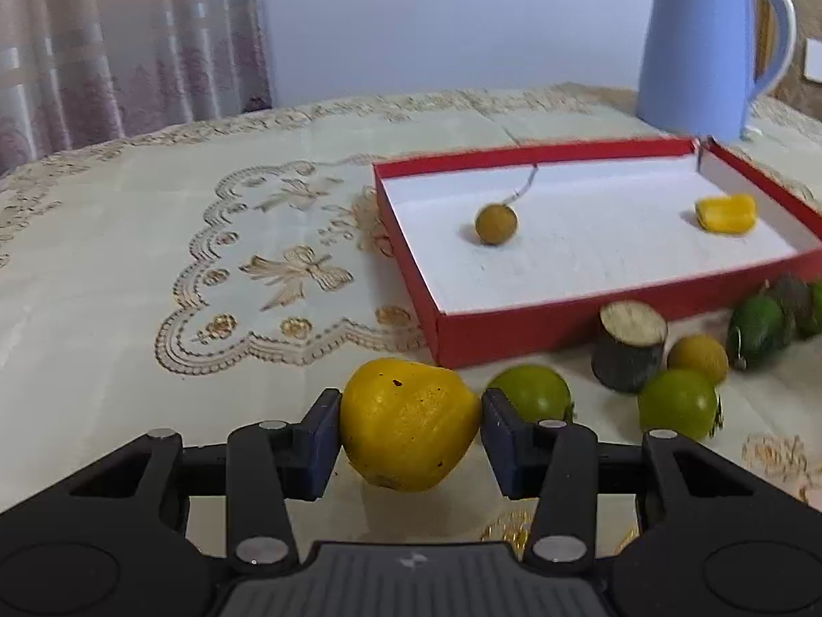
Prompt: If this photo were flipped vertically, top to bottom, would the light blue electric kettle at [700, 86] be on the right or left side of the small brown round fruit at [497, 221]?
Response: Right

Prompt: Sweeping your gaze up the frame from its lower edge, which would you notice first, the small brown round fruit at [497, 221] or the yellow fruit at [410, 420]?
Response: The yellow fruit

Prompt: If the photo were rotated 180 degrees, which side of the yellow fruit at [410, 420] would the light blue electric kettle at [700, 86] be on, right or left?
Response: Left

